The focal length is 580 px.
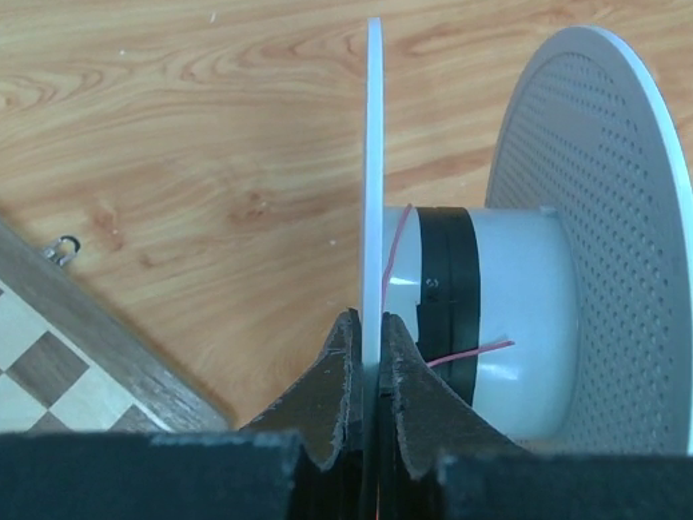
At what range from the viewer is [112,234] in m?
0.361

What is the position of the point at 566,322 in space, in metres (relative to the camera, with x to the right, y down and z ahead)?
(0.062, 0.018, 0.160)

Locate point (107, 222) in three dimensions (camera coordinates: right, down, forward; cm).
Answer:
(-14.6, -2.3, 36.1)

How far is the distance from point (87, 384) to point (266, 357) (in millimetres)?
101

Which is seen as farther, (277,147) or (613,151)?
(277,147)

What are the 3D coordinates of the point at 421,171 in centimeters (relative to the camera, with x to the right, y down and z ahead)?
(5.3, -6.2, 40.4)

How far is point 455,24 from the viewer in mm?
431

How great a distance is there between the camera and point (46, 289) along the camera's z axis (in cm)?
32.6

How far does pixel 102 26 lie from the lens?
15.08 inches

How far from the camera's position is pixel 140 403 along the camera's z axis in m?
0.323

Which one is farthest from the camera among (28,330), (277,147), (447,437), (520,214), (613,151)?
(277,147)

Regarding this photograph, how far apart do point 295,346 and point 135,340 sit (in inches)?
3.73

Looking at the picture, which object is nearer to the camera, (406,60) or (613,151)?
(613,151)

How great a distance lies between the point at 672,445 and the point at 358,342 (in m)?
0.066

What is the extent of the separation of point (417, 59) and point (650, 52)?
205 millimetres

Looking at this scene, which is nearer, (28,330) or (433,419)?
(433,419)

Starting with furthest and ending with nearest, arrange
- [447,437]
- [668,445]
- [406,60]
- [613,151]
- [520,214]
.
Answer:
[406,60] > [520,214] > [613,151] > [668,445] > [447,437]

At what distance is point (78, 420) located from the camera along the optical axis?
0.316 m

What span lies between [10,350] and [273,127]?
0.668 ft

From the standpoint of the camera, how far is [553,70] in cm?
18.3

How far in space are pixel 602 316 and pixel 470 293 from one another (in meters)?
0.036

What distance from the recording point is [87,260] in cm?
35.5

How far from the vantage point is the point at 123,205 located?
0.365 meters
